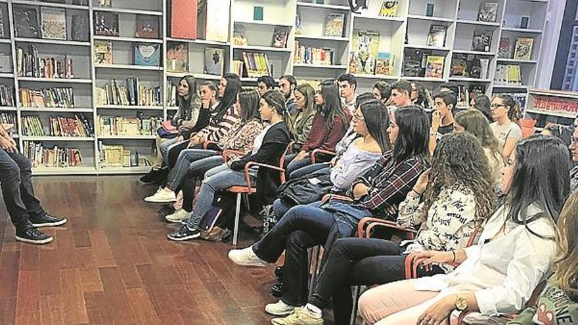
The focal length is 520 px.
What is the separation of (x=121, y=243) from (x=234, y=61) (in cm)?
304

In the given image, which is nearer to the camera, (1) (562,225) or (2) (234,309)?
(1) (562,225)

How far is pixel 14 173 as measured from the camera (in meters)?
3.77

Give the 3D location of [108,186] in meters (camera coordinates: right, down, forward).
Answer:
(-1.89, 0.26, 5.49)

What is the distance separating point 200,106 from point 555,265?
443 centimetres

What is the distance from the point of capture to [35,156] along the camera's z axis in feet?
19.1

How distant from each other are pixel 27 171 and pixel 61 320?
172 centimetres

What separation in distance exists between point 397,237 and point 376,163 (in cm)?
44

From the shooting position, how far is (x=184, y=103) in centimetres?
561

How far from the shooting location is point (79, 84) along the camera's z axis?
5941 millimetres

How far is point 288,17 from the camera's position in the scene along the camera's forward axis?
20.9 feet

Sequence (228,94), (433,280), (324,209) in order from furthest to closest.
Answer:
(228,94), (324,209), (433,280)

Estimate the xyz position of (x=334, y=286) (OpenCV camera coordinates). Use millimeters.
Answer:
(221, 600, 2527)

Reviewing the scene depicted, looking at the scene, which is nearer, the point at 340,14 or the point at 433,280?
the point at 433,280

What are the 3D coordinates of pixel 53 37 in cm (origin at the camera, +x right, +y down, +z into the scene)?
(-252, -134, 560)

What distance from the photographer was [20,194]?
3.93 meters

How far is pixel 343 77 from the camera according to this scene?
5.41m

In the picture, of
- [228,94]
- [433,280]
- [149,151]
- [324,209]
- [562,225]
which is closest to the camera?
[562,225]

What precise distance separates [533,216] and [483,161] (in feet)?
1.88

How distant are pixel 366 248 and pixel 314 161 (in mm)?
2067

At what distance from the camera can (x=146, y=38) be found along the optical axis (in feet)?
19.3

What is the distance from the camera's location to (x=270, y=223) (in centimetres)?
350
